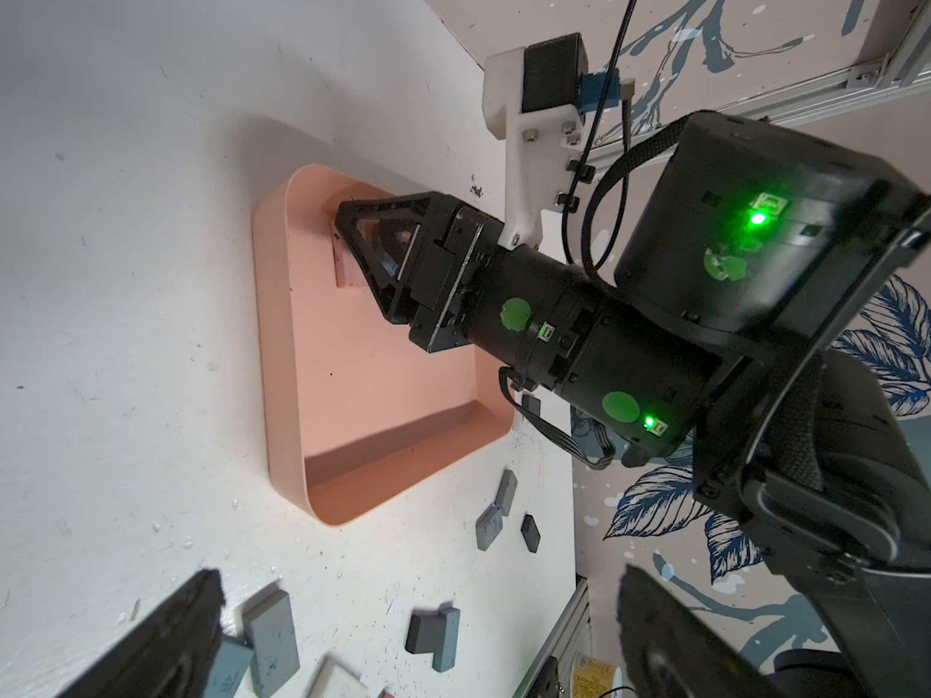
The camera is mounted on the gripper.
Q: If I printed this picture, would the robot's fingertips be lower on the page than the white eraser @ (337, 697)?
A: No.
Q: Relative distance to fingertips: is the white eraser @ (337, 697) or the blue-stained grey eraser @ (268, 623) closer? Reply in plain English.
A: When the white eraser @ (337, 697) and the blue-stained grey eraser @ (268, 623) are compared by distance to the fingertips, the closer is the blue-stained grey eraser.
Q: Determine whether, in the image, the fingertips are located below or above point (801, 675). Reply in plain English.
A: In the image, the fingertips are above point (801, 675).
